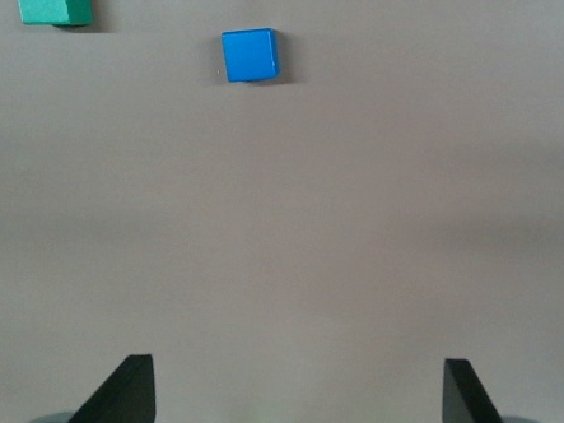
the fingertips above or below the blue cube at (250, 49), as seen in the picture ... below
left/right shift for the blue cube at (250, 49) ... 74 mm to the left
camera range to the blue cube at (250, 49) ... 501 mm
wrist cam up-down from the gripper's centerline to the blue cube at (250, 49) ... 163 mm up
